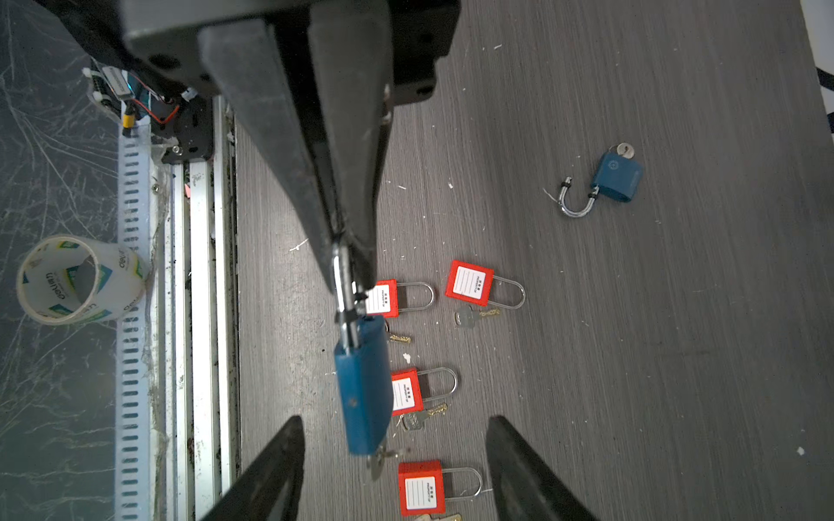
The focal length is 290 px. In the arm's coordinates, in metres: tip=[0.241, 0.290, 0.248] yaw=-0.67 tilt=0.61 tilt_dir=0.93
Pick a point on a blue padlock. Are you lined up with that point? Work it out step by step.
Blue padlock: at (363, 391)
Where the gripper would land if lowered vertically: (398, 411)
Error right in the picture ≈ -0.012 m
Error up in the picture ≈ 0.011 m
Picture right, in the arm's axes = (cos(yaw), sin(yaw)) = (cos(-0.67), sin(-0.67)) = (0.784, -0.621)
Picture up, in the arm's axes = (-sin(yaw), cos(yaw)) = (0.621, 0.784)
Move = error right * picture right + error up * picture up = -0.012 * (0.784, -0.621) + 0.011 * (0.621, 0.784) = (-0.003, 0.016) m
Goal = tip + move = (0.241, 0.290) + (-0.003, 0.016) = (0.238, 0.306) m
Distance to move = sqrt((-0.003)^2 + 0.016^2) = 0.016 m
Lined up (within 0.02 m)? 0.016 < 0.02, so yes
